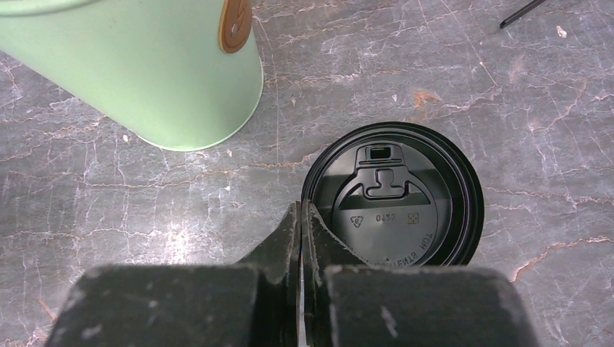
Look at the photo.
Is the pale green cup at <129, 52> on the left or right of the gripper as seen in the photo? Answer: Left
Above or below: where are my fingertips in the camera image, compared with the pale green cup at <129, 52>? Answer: Below
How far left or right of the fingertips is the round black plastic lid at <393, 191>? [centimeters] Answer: Right 4.8 cm
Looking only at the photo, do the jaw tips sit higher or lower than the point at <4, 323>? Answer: Higher
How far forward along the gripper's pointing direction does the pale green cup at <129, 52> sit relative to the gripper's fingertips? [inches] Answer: 0.7 in
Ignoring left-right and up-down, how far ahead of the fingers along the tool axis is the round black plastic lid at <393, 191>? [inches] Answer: 0.6 in
